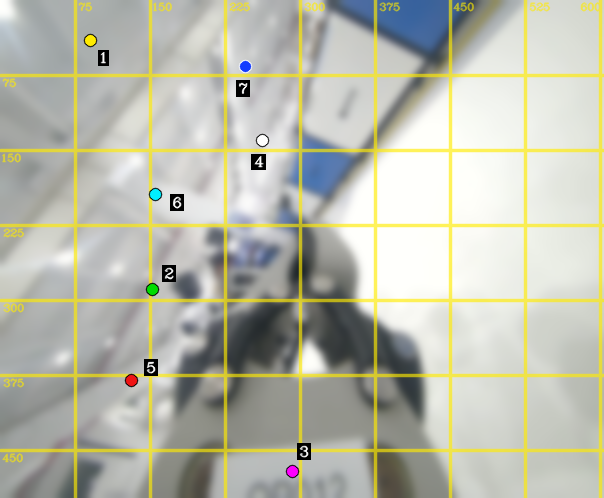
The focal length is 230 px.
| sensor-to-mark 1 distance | 3.07 meters |
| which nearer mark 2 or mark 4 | mark 2 |
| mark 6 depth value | 4.31 meters |
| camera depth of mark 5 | 5.35 meters |
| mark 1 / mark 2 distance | 4.97 meters |
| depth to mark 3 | 0.05 meters |
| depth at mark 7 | 5.30 meters |
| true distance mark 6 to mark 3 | 5.35 meters |
